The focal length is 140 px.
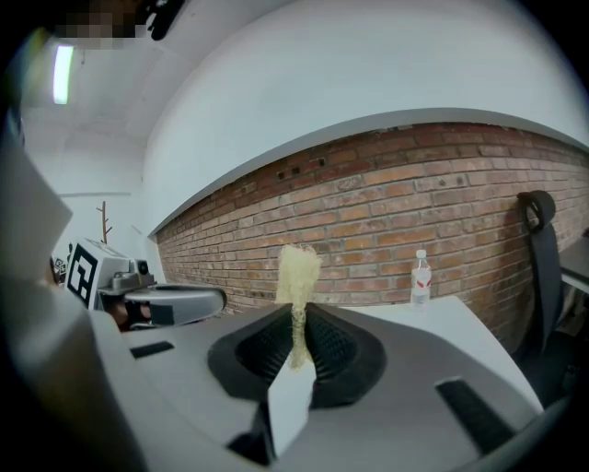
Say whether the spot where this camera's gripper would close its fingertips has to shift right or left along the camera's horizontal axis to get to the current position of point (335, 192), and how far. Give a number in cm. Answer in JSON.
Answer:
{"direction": "right", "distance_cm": 15.2}

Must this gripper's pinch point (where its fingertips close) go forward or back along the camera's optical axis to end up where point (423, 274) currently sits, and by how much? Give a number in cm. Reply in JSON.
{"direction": "forward", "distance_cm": 25.3}

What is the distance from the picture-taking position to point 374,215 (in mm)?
480

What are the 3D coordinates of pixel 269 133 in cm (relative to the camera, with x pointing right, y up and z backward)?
(-11.4, 39.5, -45.4)

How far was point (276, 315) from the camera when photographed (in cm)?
8.3

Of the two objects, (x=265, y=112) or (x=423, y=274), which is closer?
(x=423, y=274)

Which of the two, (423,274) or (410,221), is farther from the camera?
(410,221)

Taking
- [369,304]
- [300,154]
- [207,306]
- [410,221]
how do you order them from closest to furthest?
[207,306] → [410,221] → [369,304] → [300,154]

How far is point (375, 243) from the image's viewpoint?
48.7 cm

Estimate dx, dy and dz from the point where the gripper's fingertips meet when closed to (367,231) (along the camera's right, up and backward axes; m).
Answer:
(0.269, 0.070, -0.389)

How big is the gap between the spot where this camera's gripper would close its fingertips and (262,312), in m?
0.03

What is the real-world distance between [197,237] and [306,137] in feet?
3.49

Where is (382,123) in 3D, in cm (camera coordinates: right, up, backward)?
(28.6, 38.4, -35.4)

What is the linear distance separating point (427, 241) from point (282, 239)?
0.60 m

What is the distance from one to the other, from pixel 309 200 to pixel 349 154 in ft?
0.81

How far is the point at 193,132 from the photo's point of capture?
677mm

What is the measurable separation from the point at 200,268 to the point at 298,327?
1.24 m

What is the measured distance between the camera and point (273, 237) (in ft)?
2.18

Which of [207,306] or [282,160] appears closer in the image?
[207,306]

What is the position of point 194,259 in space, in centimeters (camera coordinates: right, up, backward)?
(-90.4, -20.2, -102.7)

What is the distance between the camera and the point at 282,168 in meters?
0.61

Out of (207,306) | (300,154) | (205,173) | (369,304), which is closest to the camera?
(207,306)

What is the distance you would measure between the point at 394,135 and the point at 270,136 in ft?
1.58

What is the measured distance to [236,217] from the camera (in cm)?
75.7

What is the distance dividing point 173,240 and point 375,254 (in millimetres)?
1826

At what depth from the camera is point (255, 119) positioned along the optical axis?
1.550 ft

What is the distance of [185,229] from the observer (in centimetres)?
105.6
